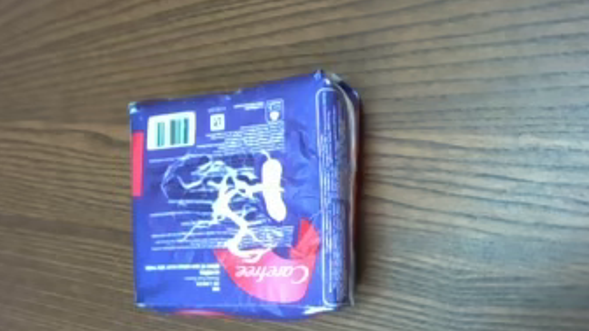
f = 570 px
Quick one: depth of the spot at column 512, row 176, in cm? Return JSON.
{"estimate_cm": 29.2}

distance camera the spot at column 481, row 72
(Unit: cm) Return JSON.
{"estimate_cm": 30.5}

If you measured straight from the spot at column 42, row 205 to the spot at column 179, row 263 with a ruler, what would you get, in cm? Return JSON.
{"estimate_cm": 18.3}

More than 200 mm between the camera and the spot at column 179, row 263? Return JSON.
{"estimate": true}

